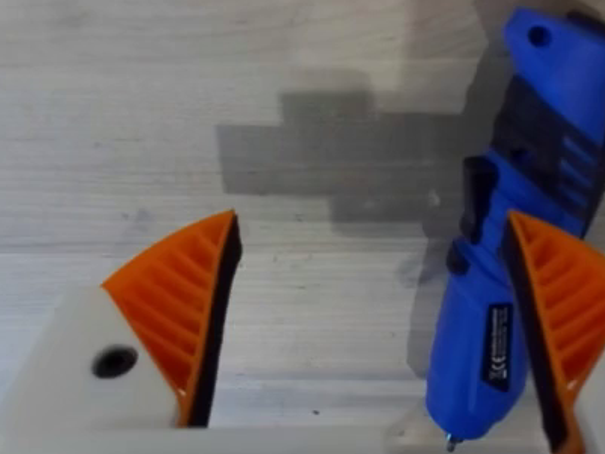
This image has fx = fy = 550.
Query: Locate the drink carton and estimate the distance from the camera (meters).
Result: No drink carton visible
